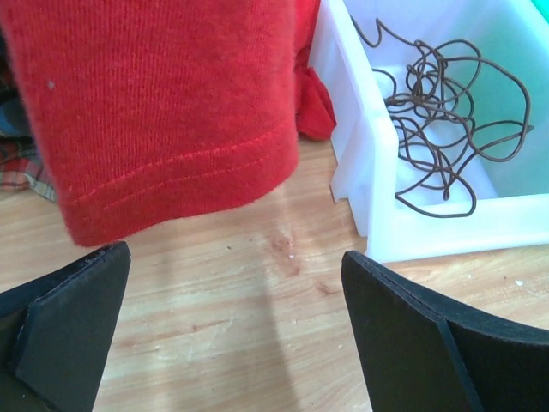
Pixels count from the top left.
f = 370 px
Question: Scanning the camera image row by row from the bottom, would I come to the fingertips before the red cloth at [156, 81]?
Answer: Yes.

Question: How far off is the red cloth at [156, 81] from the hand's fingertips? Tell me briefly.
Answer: 0.096m, roughly.

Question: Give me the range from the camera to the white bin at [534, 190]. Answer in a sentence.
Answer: The depth is 0.211m.

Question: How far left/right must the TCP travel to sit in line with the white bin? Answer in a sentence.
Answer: My estimate is 0.171m to the right.

